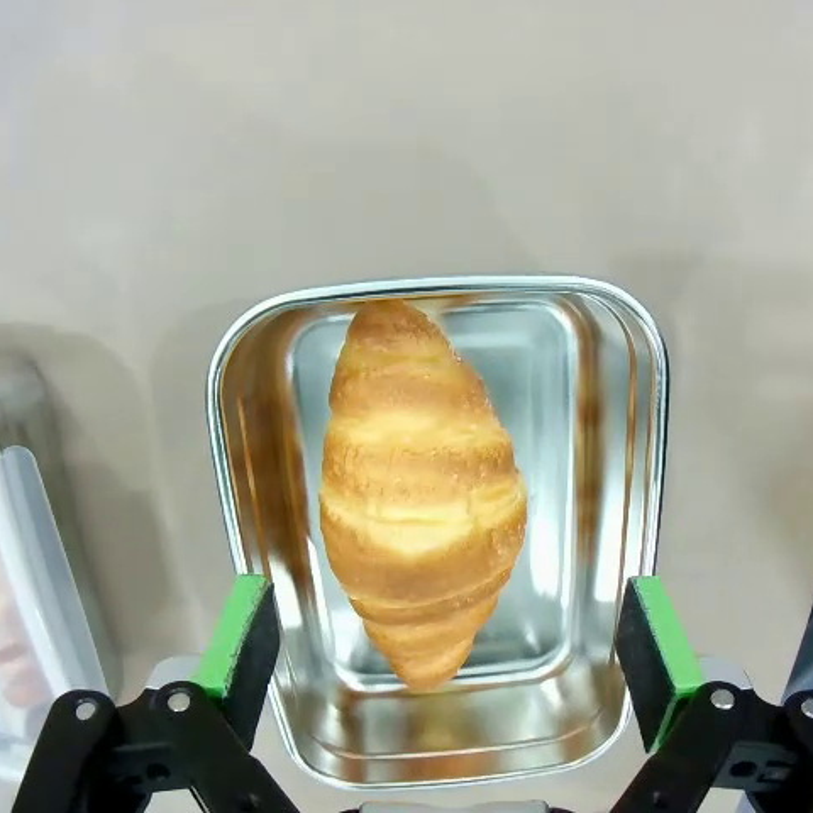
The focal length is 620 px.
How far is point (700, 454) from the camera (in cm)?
23.2
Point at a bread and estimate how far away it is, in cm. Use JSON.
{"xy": [422, 495], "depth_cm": 17.8}
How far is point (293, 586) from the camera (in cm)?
21.4
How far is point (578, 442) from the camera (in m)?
0.22
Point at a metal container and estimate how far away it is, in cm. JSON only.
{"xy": [566, 351], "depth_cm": 21.1}
